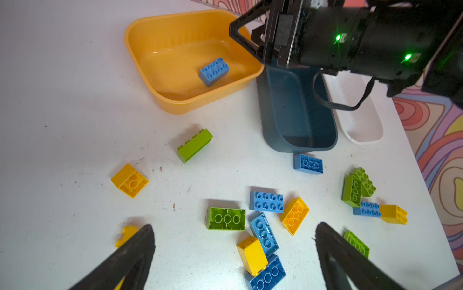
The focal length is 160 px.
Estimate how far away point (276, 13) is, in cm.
17.0
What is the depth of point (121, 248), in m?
0.07
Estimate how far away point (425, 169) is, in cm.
58.2
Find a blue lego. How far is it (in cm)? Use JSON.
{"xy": [307, 164], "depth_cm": 36.3}
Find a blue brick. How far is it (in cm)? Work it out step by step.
Pixel: (216, 69)
Edges: (201, 79), (225, 63)
Size in the image = √((225 − 201)² + (79 − 63)²) = 29 px
Real size ≈ 6.6 cm
Distance from the camera = focal length × real size / size in the image = 160 × 6.6 / 29 = 36.4 cm
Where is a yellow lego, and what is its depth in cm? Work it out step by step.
Pixel: (249, 248)
Edges: (242, 260), (263, 252)
Size in the image = √((263 − 242)² + (260 − 252)²) = 22 px
Real size ≈ 3.7 cm
Distance from the camera = focal length × real size / size in the image = 160 × 3.7 / 22 = 26.9 cm
